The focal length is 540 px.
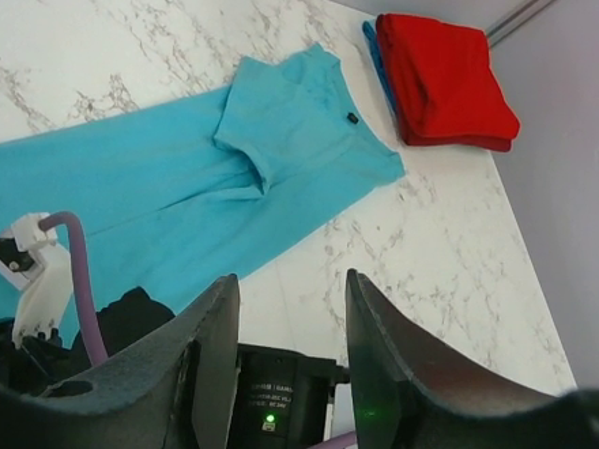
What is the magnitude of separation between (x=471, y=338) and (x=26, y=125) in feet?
1.958

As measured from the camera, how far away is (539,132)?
0.950 meters

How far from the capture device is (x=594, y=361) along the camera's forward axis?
87.3 cm

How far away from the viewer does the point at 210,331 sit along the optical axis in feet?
0.328

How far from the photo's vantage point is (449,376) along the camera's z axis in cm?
8.0

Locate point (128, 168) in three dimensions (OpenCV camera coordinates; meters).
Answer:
(-0.168, -0.056, 0.522)

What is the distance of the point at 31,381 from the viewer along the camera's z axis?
0.315m

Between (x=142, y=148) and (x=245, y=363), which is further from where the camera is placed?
(x=142, y=148)

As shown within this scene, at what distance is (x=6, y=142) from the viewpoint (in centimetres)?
46.2

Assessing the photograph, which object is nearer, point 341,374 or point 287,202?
point 341,374

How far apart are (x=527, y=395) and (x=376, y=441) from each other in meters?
0.032

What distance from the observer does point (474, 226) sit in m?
0.834

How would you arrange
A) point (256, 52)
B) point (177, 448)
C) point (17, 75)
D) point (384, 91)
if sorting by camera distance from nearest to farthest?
point (177, 448) < point (17, 75) < point (256, 52) < point (384, 91)

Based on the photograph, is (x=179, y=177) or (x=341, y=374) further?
(x=179, y=177)

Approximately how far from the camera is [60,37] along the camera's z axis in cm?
53.4

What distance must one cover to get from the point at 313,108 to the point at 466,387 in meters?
0.647

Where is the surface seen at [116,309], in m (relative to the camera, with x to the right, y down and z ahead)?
(-0.093, 0.043, 0.271)

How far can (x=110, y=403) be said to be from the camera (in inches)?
2.36

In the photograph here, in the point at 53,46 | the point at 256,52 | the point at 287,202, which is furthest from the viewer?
the point at 256,52

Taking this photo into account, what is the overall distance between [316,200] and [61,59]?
1.030 ft

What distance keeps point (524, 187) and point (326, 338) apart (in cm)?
57.7

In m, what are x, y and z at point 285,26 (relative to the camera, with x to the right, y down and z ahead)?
(-0.020, -0.281, 0.751)

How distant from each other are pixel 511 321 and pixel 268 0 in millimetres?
588
